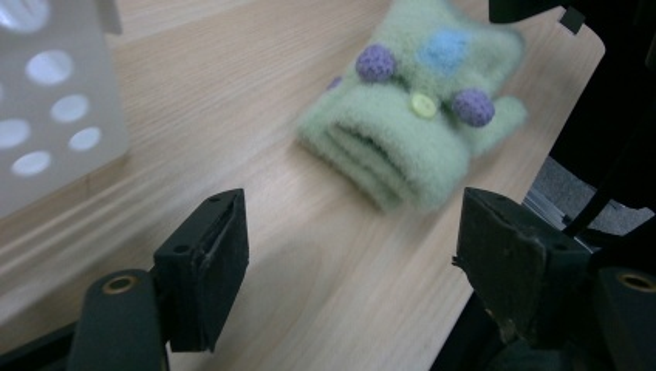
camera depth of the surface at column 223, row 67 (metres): 0.16
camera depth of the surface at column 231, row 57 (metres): 0.17
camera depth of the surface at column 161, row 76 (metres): 0.15
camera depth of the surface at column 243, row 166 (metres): 0.14
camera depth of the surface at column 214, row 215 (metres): 0.08
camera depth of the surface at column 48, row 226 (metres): 0.11
